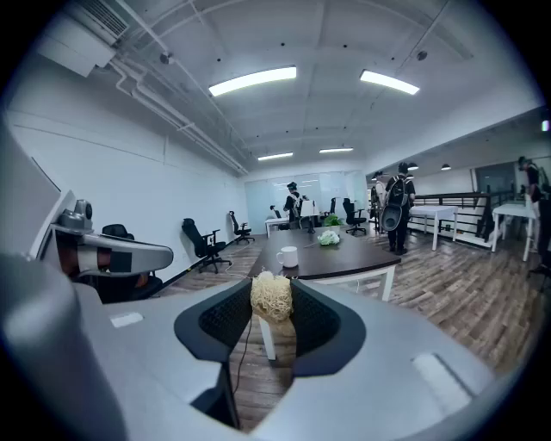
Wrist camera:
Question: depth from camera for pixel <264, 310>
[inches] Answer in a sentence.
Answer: The distance from the camera to pixel <264, 310> is 3.2 in.

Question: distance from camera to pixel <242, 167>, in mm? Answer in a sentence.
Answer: Pixel <242, 167> appears at a camera distance of 4446 mm.

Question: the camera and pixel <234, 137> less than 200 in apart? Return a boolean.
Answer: true

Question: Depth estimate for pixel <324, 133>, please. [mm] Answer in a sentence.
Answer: Pixel <324, 133> appears at a camera distance of 3839 mm.

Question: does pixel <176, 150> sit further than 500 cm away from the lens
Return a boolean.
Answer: false

